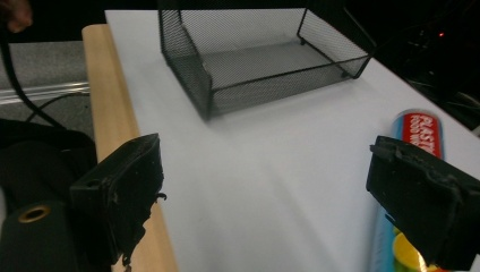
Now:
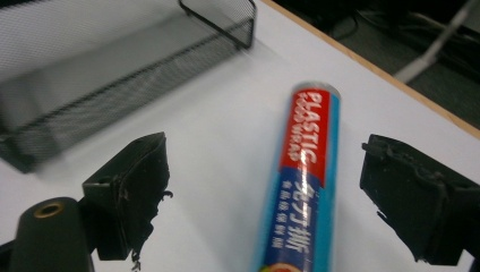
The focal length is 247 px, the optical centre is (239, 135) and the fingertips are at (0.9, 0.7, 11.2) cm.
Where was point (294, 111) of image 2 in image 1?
[409, 126]
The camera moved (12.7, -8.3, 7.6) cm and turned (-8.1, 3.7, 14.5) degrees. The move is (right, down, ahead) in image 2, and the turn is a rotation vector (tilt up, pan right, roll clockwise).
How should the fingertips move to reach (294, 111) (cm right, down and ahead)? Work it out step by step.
Match in image 1: (409, 126)
Lens distortion: small
Without the rotation = (409, 126) rotated by (8.1, -3.7, -14.5) degrees = (379, 52)
Disparity in x = 379 - 294 = 85 px
Pixels from centre = 379 - 239 = 140 px
Depth = (focal length * move right - pixels from centre * move ahead) / disparity = (247 * 12.7 - 140 * 7.6) / 85 = (3136.9 - 1064) / 85 = 2072.9 / 85 = 24.4 cm
Right of the camera = (x - centre x) * depth / focal length = (294 - 239) * 24.4 / 247 = 5.4 cm
Down from the camera = (y - centre y) * depth / focal length = (111 - 135) * 24.4 / 247 = -2.4 cm
Offset = (right, down, depth) - fingertips = (5.4, -2.4, 24.4) - (0.9, 0.7, 11.2) = (4.5, -3.1, 13.2) cm
If I closed now, would that point be between the fingertips? no
